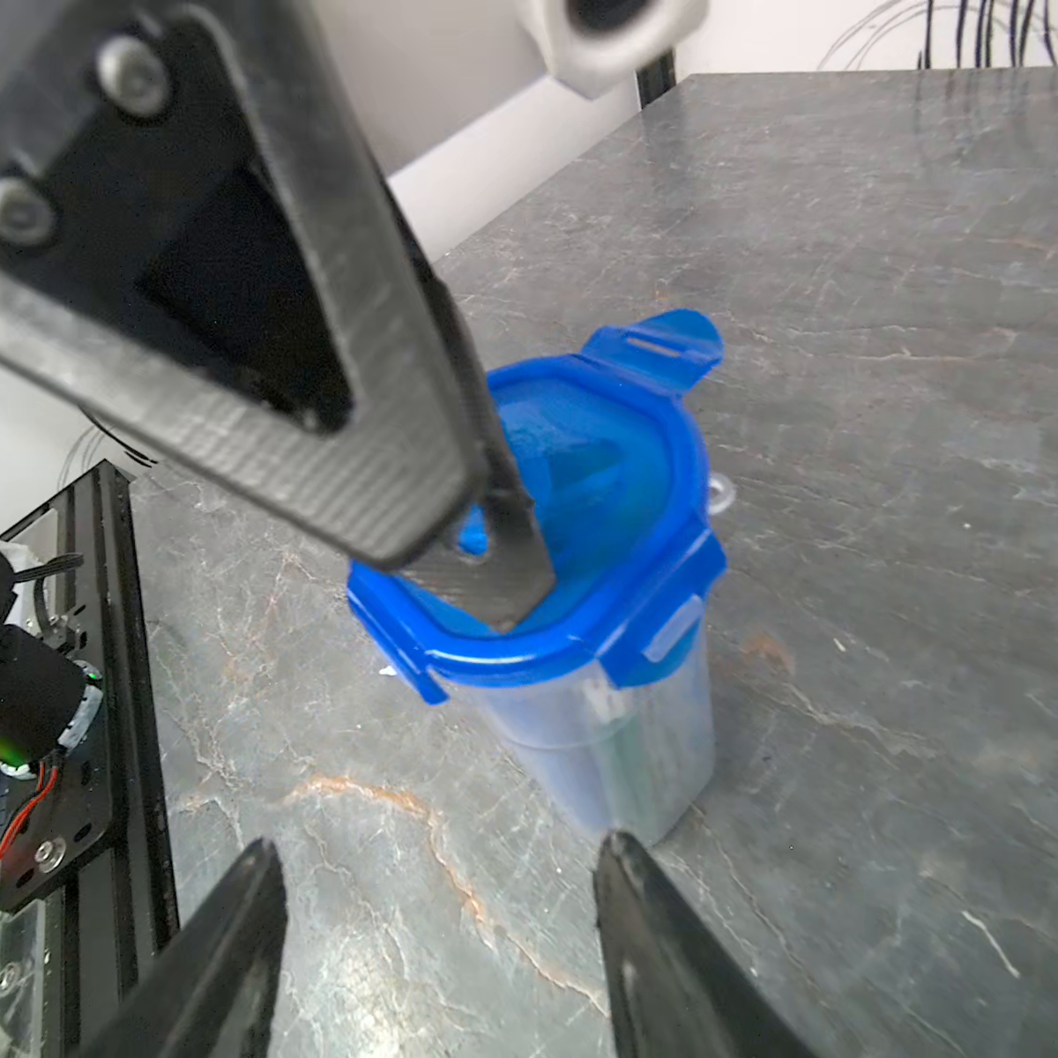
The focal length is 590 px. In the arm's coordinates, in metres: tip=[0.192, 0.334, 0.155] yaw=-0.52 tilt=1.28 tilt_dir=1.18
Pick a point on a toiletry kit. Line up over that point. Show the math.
Toiletry kit: at (612, 743)
Spot straight below the gripper: (620, 1018)
Gap right in the image ≈ 0.023 m
Gap up in the image ≈ 0.043 m
Image right, in the arm's axes = (cos(yaw), sin(yaw)) = (cos(-0.52), sin(-0.52)) = (0.868, -0.497)
Image up, in the arm's axes = (-sin(yaw), cos(yaw)) = (0.497, 0.868)
Move = gap right * image right + gap up * image up = 0.023 * (0.868, -0.497) + 0.043 * (0.497, 0.868) = (0.041, 0.026) m
Goal = tip + move = (0.192, 0.334) + (0.041, 0.026) = (0.233, 0.360) m
Distance to move = sqrt(0.041^2 + 0.026^2) = 0.049 m
Already lined up (within 0.02 m)? 0.049 >= 0.02, so no
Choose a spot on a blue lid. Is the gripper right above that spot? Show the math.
Blue lid: at (602, 487)
Spot straight below the gripper: (620, 1018)
Gap right in the image ≈ 0.037 m (as if seen from straight overhead; perspective puts the point's pixel left of the landing spot)
Gap up in the image ≈ 0.068 m
Image right, in the arm's axes = (cos(yaw), sin(yaw)) = (cos(-0.52), sin(-0.52)) = (0.868, -0.497)
Image up, in the arm's axes = (-sin(yaw), cos(yaw)) = (0.497, 0.868)
Move = gap right * image right + gap up * image up = 0.037 * (0.868, -0.497) + 0.068 * (0.497, 0.868) = (0.066, 0.041) m
Goal = tip + move = (0.192, 0.334) + (0.066, 0.041) = (0.258, 0.375) m
Distance to move = sqrt(0.066^2 + 0.041^2) = 0.078 m
Lined up (within 0.02 m)? 0.078 >= 0.02, so no
